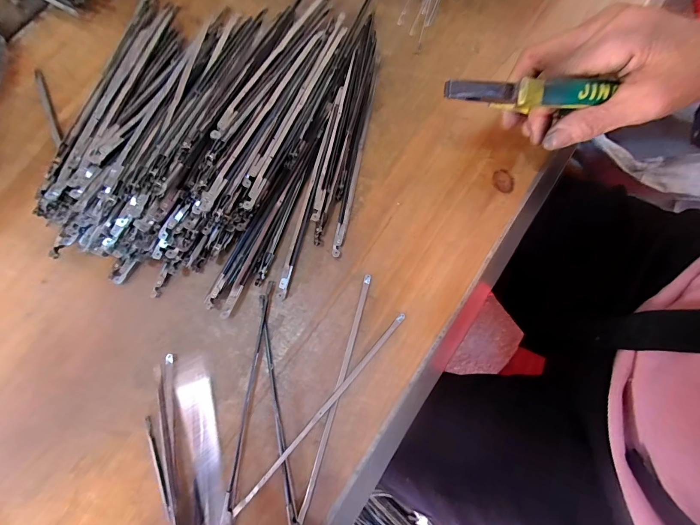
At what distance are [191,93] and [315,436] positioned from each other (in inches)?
10.82

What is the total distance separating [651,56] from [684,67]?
0.061ft

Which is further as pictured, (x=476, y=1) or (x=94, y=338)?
(x=476, y=1)

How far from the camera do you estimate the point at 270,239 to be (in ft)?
0.866

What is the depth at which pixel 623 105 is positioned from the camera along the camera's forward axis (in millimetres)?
207

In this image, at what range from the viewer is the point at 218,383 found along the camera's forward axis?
247mm

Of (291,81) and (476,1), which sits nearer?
(291,81)

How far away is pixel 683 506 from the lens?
0.232 meters

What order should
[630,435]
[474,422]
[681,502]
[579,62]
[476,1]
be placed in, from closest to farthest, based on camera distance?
[579,62]
[681,502]
[630,435]
[476,1]
[474,422]

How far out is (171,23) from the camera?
0.310 meters

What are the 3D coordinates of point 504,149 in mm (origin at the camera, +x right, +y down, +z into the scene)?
(134, -98, 289)

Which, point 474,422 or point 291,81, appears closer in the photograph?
point 291,81

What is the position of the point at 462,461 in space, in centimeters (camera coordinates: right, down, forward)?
(11.4, 20.1, 33.6)

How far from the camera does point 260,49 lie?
0.885 feet

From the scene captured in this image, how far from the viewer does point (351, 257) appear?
26.6 centimetres

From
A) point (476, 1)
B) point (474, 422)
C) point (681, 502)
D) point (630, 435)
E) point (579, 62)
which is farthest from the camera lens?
point (474, 422)

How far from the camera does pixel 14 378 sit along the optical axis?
24.7 cm

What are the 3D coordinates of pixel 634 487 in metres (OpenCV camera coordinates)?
(0.219, 0.174, 0.256)

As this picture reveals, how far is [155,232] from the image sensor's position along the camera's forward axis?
23.7 centimetres

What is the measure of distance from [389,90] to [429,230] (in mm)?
136

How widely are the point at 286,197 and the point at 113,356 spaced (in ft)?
0.590
